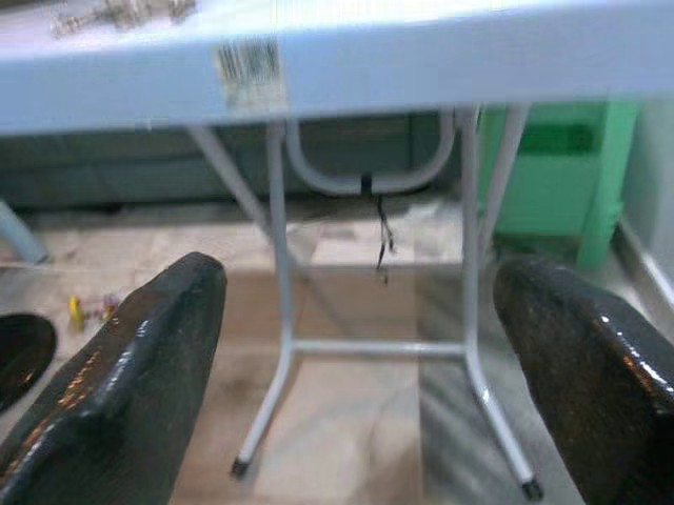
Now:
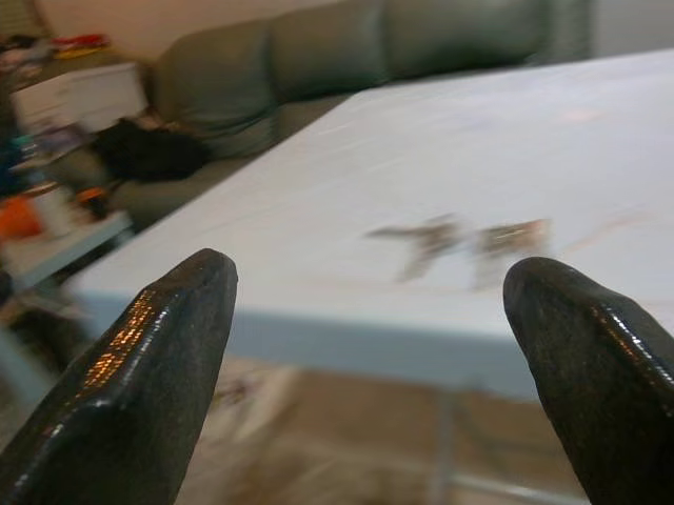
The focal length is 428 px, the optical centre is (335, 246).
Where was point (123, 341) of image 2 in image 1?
on the gripper
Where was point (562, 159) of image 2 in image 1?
out of view
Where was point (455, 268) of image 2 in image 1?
[85, 24]
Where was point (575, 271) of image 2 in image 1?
on the gripper
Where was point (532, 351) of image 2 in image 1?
on the gripper
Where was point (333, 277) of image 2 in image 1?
out of view
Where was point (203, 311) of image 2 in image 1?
on the gripper
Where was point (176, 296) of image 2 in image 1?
on the gripper
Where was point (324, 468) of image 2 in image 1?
hidden
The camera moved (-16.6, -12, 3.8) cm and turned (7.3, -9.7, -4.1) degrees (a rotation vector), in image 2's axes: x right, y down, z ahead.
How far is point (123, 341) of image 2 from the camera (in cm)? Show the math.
In image 1: it moves with the camera, so can't triangulate
Estimated depth ≈ 6.3 cm
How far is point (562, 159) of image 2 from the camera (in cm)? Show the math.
In image 1: out of view, so can't triangulate
Estimated depth ≈ 38.5 cm
